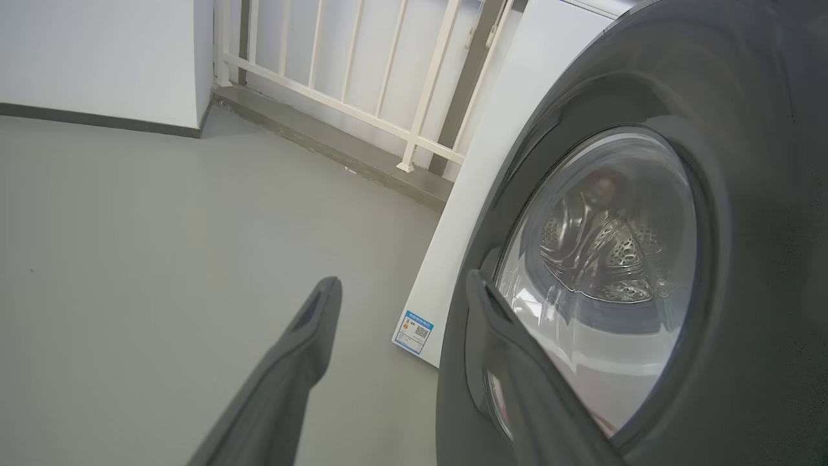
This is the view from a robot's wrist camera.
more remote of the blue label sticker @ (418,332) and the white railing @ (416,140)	the white railing
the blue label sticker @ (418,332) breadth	0.066 m
